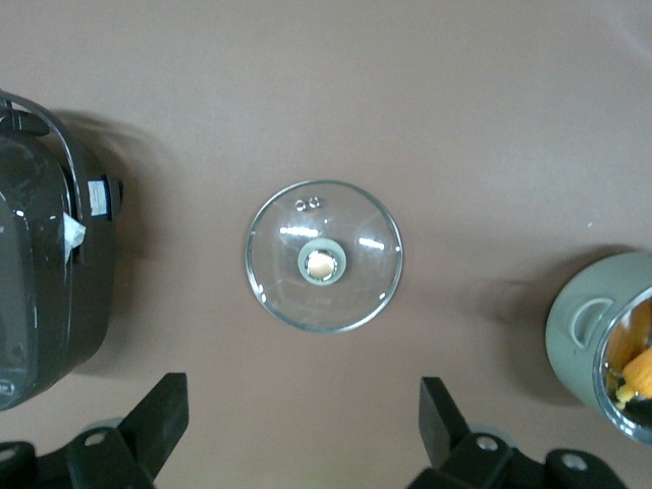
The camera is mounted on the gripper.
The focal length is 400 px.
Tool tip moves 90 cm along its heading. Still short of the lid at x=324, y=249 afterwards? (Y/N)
N
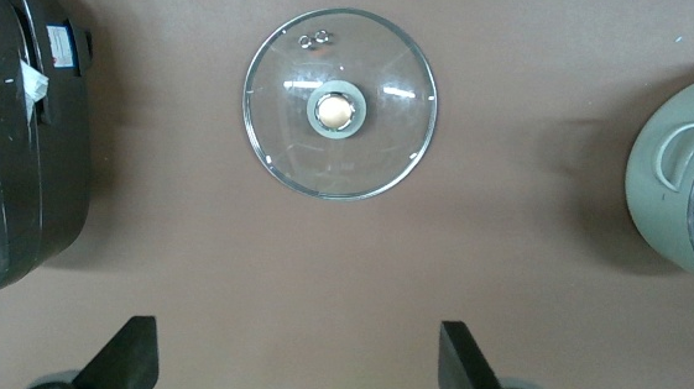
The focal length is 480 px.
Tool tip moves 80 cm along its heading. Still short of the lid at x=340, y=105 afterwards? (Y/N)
N
